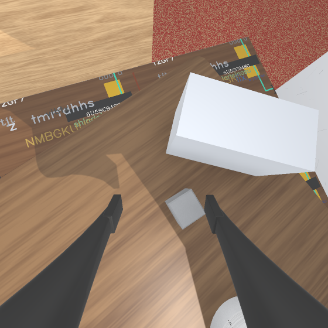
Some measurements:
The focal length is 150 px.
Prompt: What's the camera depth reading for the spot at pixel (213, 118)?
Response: approx. 0.107 meters

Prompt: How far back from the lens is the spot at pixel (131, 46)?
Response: approx. 0.534 meters

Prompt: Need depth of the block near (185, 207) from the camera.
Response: approx. 0.130 meters

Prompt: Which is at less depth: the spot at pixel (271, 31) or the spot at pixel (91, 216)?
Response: the spot at pixel (91, 216)

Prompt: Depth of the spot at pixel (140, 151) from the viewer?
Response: approx. 0.159 meters

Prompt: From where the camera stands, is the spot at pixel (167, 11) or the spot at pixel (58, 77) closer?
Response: the spot at pixel (58, 77)

